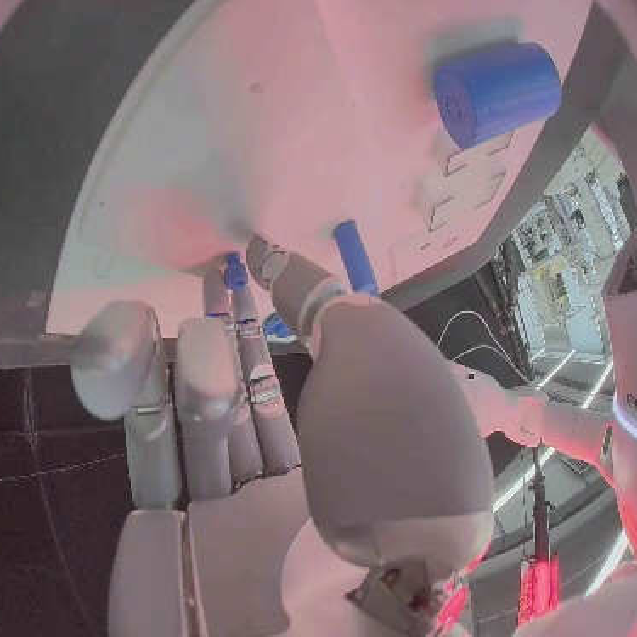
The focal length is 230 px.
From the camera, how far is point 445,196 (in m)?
0.145

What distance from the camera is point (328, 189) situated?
0.125 m

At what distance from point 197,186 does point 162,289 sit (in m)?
0.081

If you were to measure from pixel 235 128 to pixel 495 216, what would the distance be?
361 millimetres

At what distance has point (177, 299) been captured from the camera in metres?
0.154

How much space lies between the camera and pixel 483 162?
0.125m

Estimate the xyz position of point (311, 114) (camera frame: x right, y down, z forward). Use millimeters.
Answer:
(-2, -68, 82)

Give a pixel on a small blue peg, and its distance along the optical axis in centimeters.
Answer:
(233, 270), 12.7 centimeters

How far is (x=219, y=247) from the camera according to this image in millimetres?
126

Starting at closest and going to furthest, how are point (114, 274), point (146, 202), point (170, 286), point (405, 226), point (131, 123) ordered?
point (131, 123) → point (146, 202) → point (114, 274) → point (170, 286) → point (405, 226)

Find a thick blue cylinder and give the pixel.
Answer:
[498, 92]

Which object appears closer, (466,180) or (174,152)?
(174,152)

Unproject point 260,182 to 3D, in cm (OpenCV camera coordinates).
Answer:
(-2.7, -5.2, 10.0)

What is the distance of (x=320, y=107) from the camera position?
0.264ft

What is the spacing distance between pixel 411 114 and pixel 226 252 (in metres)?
0.123

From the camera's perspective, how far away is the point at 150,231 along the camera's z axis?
90mm

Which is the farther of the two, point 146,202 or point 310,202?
point 310,202

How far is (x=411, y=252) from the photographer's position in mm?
268

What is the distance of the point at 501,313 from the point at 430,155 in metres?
0.816
